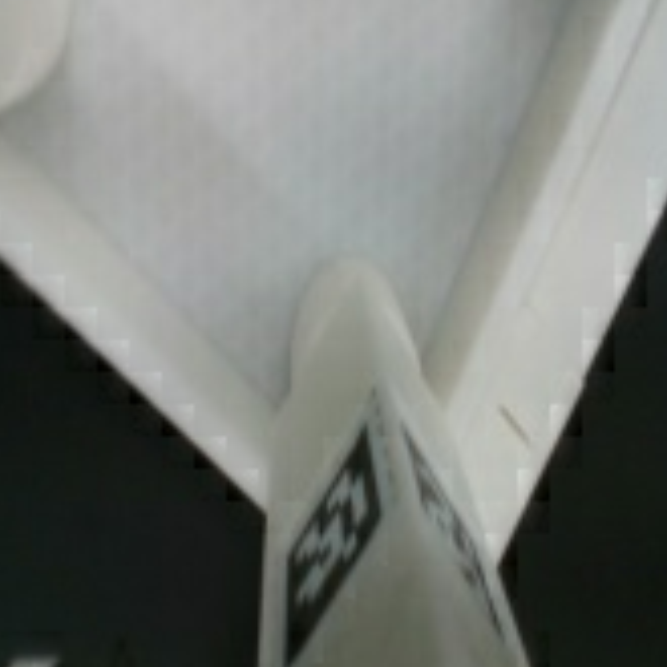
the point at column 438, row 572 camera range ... 8.3 centimeters
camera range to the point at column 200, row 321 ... 18.0 centimeters
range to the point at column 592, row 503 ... 20.3 centimeters
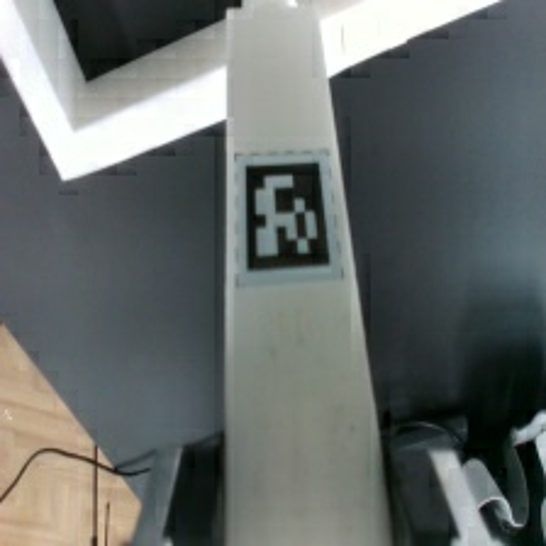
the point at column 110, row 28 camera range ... 24.4 centimeters
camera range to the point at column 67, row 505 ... 233.6 centimeters
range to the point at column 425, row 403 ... 46.8 centimeters
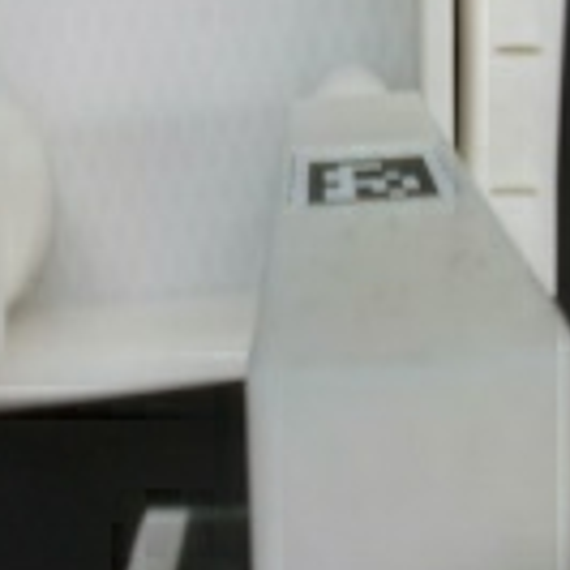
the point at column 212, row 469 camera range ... 21.5 centimeters
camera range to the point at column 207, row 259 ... 20.3 centimeters
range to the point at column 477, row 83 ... 16.3 centimeters
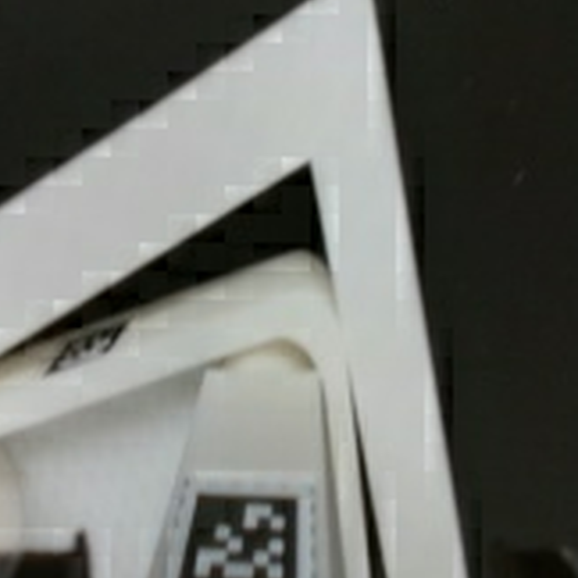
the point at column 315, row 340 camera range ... 14.7 centimeters
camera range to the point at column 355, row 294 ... 14.4 centimeters
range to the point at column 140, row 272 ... 17.0 centimeters
